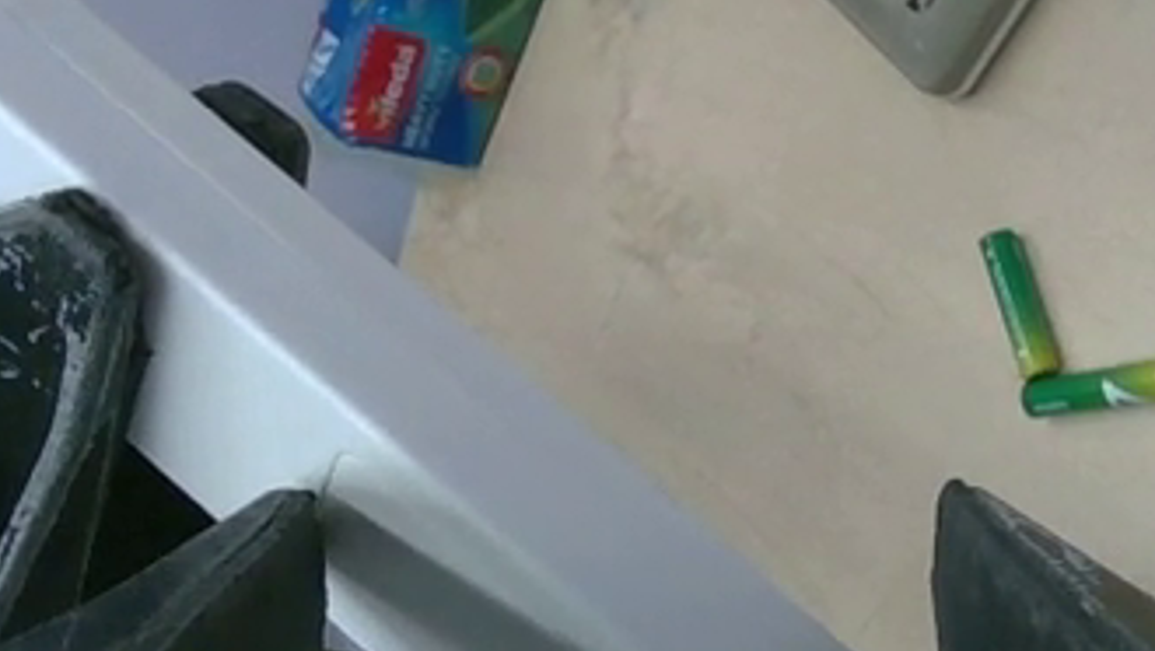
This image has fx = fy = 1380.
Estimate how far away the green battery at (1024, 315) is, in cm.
38.4
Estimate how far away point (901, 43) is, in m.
0.401
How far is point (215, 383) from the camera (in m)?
0.147
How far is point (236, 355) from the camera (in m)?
0.143
